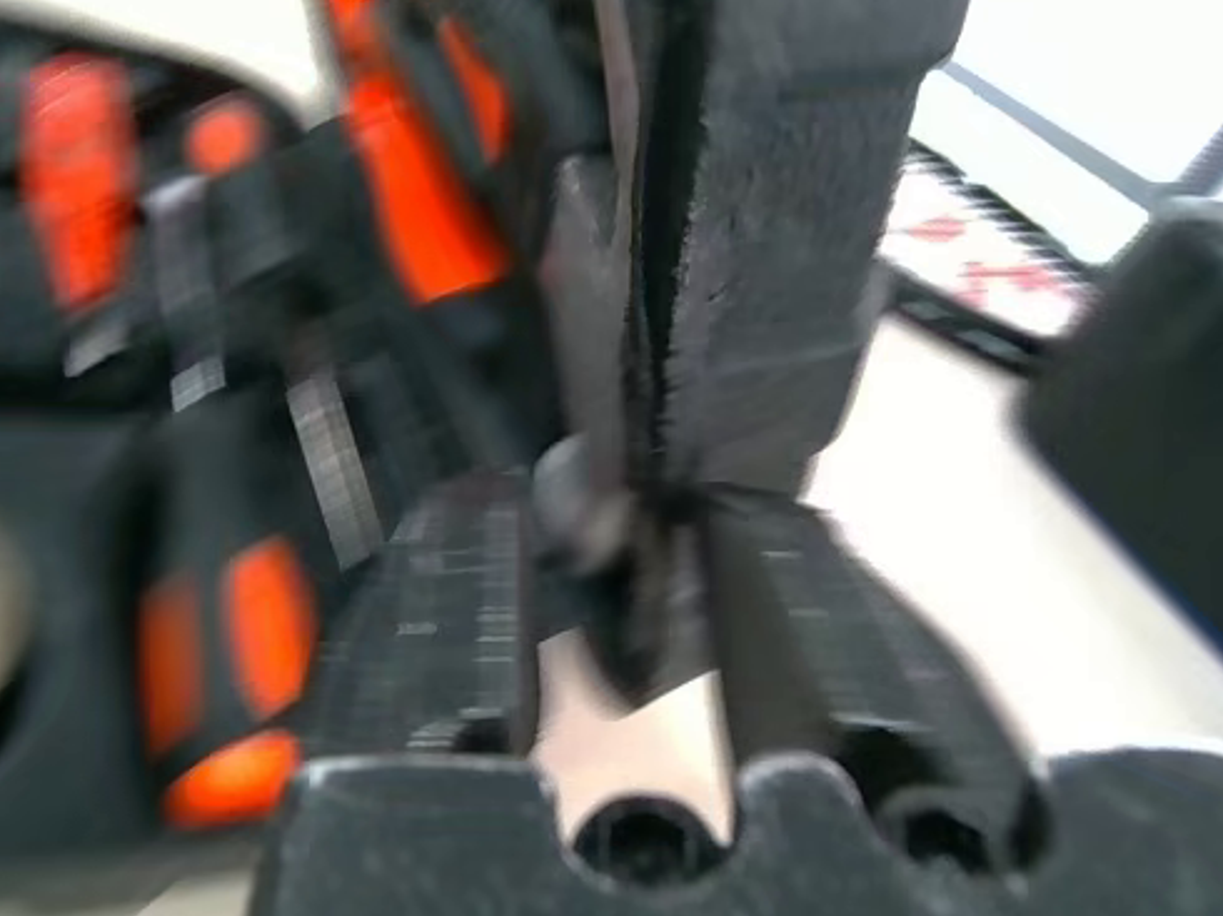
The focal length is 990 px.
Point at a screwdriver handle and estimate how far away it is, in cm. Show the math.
Pixel: (230, 605)
Edge pixels: (141, 610), (313, 610)
Size in pixels = 313 - 141 = 172 px
Real size ~ 2.7 cm
Depth = focal length * real size / size in pixels = 990 * 2.7 / 172 = 15.5 cm
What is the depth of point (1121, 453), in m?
0.348
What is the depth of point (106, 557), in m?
0.156
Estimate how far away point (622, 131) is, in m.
0.098
